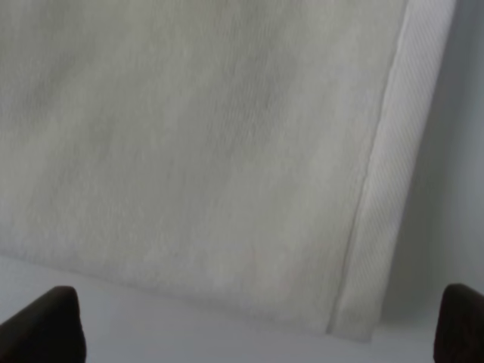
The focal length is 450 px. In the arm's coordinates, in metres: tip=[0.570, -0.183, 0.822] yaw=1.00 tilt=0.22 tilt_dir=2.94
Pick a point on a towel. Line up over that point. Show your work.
Towel: at (189, 150)
Where the gripper would land: (266, 213)
Offset right in the image ≈ -0.035 m
Offset up in the image ≈ 0.029 m
Image right, in the arm's axes = (cos(yaw), sin(yaw)) = (cos(1.00), sin(1.00)) = (0.540, 0.841)
Image up, in the arm's axes = (-sin(yaw), cos(yaw)) = (-0.841, 0.540)
Move = offset right × image right + offset up × image up = -0.035 × (0.540, 0.841) + 0.029 × (-0.841, 0.540) = (-0.043, -0.014) m
Goal = tip + move = (0.570, -0.183) + (-0.043, -0.014) = (0.527, -0.197) m
Distance to move = √((-0.043)² + (-0.014)²) = 0.045 m
Lined up already (within 0.02 m)? 0.045 ≥ 0.02, so no
